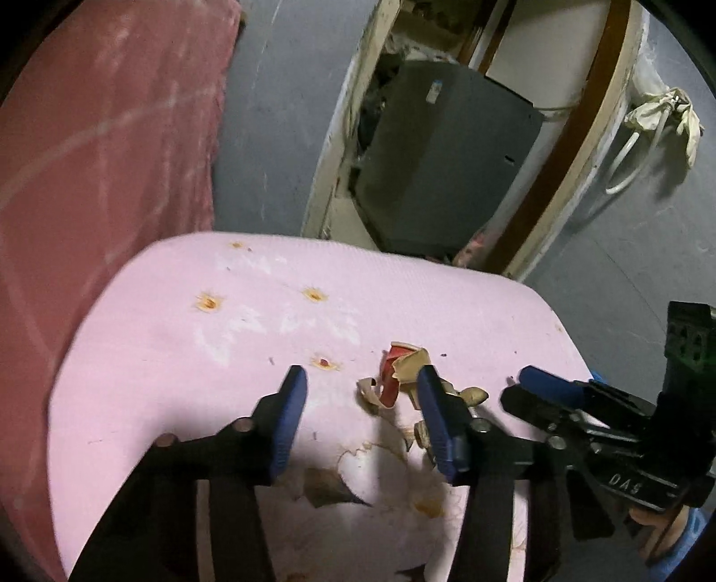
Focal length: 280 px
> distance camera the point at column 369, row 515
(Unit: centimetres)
9.4 centimetres
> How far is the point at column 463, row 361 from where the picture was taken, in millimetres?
189 millimetres
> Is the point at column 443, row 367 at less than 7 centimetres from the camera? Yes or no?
No
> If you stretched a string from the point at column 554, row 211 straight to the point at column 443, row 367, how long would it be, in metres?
0.830 metres
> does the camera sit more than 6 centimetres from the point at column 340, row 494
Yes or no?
Yes
